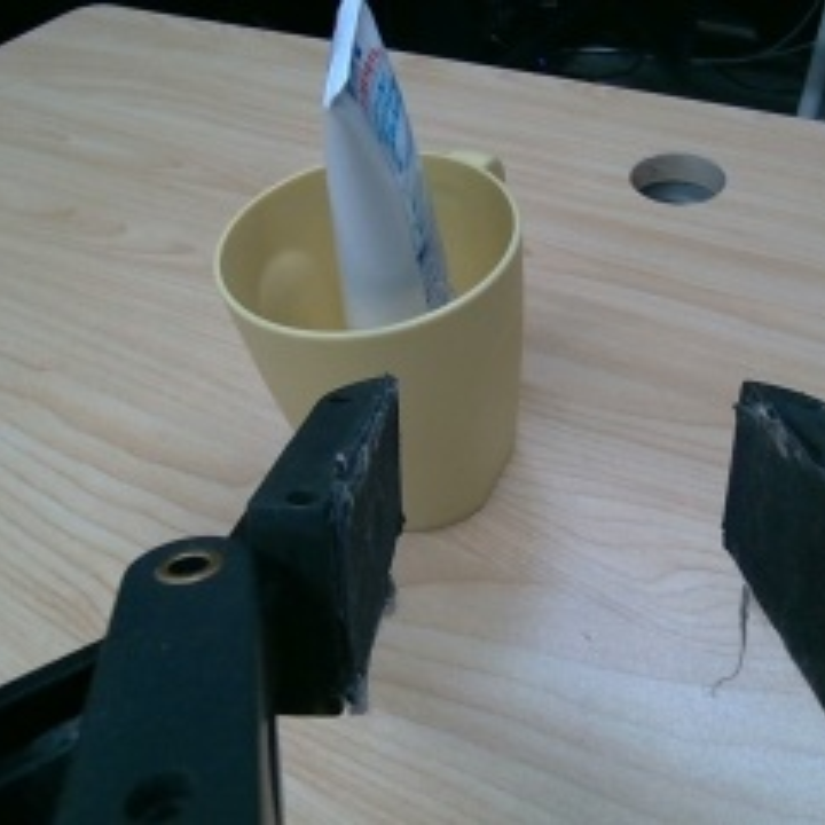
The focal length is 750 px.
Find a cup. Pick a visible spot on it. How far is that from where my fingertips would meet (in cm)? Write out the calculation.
Where the fingertips would meet: at (563, 455), depth ~ 11.2 cm
Cup: at (448, 352), depth ~ 19.4 cm
Forward = object depth - fingertip depth = 19.4 - 11.2 = 8.2 cm
Right of the fingertips ~ -2.3 cm
Down from the fingertips ~ -2.2 cm
Distance = sqrt(forward**2 + right**2 + down**2) = sqrt(8.2**2 + (-2.3)**2 + (-2.2)**2) = 8.8 cm
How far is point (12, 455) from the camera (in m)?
0.299
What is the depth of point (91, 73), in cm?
53.5
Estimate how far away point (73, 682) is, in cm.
6.6
